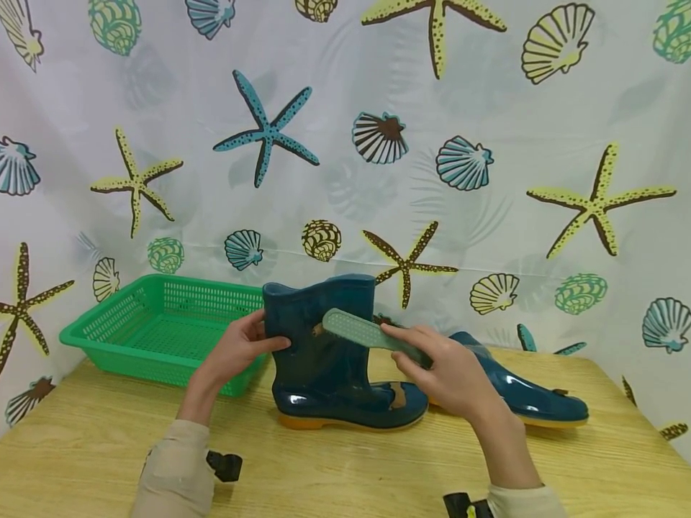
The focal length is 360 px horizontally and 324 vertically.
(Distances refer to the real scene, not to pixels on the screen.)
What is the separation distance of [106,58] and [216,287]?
19.03 inches

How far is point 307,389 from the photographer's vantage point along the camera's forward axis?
1.761 ft

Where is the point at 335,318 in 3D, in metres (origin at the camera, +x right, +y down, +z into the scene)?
(-0.013, 0.087, 0.472)

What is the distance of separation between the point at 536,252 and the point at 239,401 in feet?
2.005

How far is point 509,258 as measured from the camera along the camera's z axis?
0.728 metres

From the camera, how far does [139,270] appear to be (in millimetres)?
743

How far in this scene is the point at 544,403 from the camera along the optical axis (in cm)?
62.9

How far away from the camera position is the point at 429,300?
2.547 ft

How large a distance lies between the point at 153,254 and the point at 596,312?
2.988 feet

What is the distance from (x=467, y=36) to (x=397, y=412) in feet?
2.060

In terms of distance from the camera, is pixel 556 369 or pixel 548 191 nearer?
pixel 548 191

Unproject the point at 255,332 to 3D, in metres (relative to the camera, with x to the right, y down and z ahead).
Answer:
(-0.129, 0.117, 0.504)

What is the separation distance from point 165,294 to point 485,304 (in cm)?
68.1

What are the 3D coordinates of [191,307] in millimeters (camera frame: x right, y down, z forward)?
(-347, 121, 782)

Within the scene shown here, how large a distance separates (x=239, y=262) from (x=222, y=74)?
40.0 centimetres

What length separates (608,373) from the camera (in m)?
0.756

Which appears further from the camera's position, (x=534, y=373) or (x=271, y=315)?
(x=534, y=373)

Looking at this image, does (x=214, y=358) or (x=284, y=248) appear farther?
(x=284, y=248)

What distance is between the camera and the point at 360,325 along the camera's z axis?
472mm

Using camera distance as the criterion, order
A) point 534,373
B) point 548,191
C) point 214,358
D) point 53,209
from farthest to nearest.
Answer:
1. point 534,373
2. point 548,191
3. point 53,209
4. point 214,358

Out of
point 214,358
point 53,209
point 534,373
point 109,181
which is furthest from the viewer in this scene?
point 534,373

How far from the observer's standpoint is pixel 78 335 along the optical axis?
57.2cm

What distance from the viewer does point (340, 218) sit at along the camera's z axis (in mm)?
698
